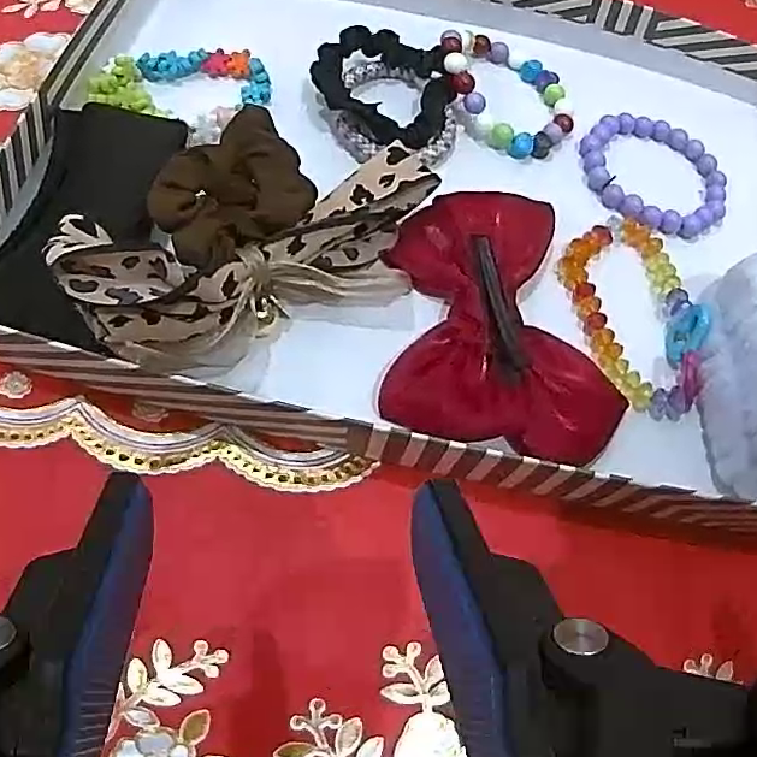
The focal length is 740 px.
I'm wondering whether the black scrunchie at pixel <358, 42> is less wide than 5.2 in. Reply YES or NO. YES
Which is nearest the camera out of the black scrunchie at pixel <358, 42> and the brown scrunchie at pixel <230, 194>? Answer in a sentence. Between the black scrunchie at pixel <358, 42> and the brown scrunchie at pixel <230, 194>, the one that comes first in depth is the brown scrunchie.
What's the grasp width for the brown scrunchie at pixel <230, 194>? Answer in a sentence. The real-world width of the brown scrunchie at pixel <230, 194> is close to 2.0 in.
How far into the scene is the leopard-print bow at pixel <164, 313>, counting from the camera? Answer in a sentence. The leopard-print bow at pixel <164, 313> appears at a camera distance of 8.7 in.
